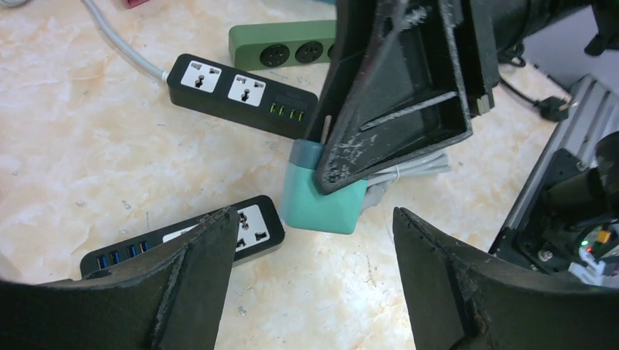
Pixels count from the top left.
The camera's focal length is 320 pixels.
Q: Is it the spot at pixel (390, 98) or the spot at pixel (209, 168) that's farther from the camera?
A: I'd go with the spot at pixel (209, 168).
Q: Is the spot at pixel (187, 138) further back in the scene than the spot at pixel (43, 246)?
A: yes
Q: From this vantage point, how far off is the spot at pixel (214, 262)? Round it.
A: Roughly 12 centimeters from the viewpoint.
